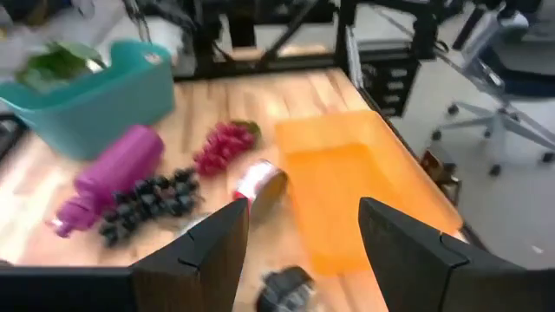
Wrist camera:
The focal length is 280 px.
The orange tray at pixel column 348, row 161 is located 40cm from the end effector's fingertips.
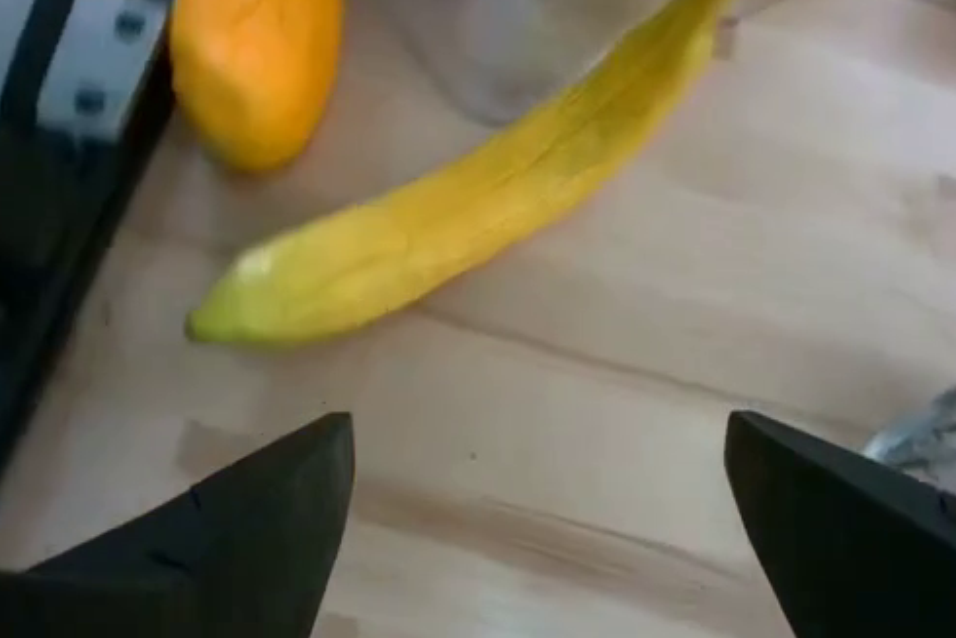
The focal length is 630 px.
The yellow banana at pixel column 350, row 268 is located 10cm from the end effector's fingertips.
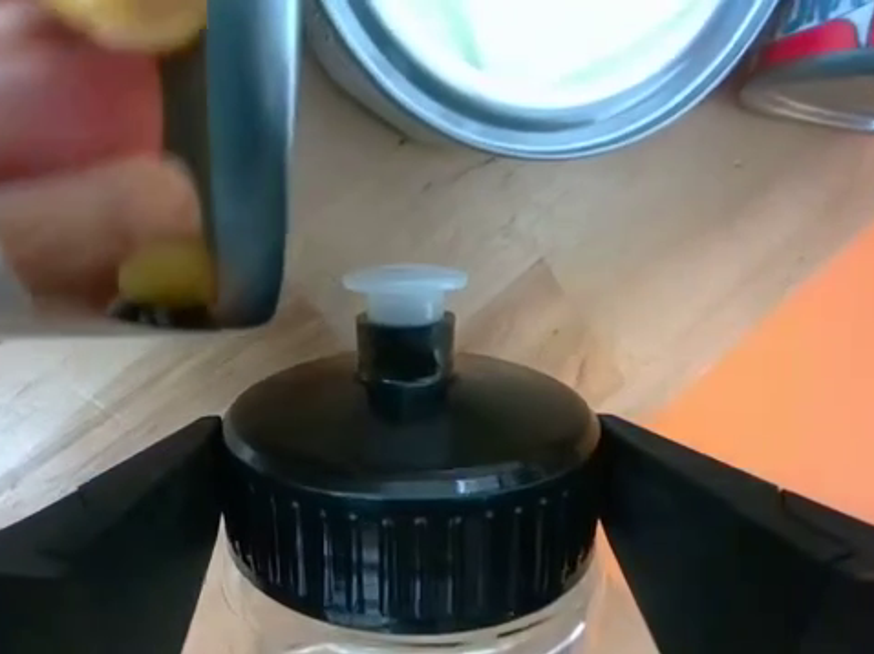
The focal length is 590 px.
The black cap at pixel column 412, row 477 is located 3cm from the end effector's fingertips.
